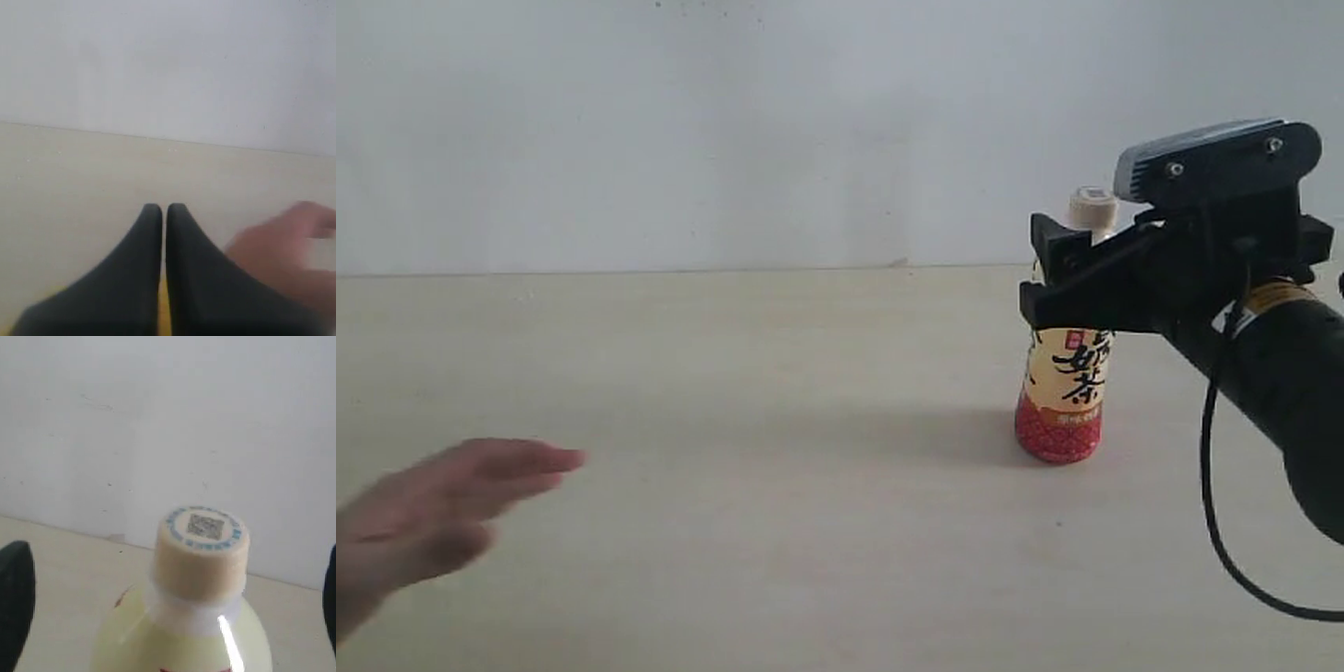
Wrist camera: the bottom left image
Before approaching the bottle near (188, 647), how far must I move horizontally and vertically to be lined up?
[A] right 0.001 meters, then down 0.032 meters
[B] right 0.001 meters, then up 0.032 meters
A
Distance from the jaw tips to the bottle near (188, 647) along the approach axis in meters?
0.007 meters
